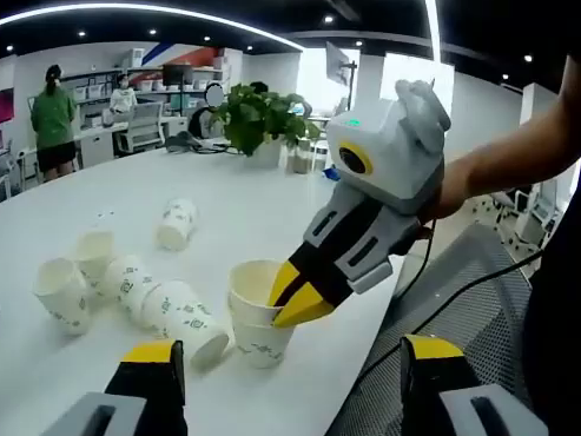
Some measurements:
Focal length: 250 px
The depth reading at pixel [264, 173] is 847mm.
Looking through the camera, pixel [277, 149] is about 898mm away.
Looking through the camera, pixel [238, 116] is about 772mm away.
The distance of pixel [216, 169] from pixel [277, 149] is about 235mm.
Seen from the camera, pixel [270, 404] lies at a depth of 193mm.
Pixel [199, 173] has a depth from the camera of 795mm.
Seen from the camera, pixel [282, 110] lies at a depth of 783mm.
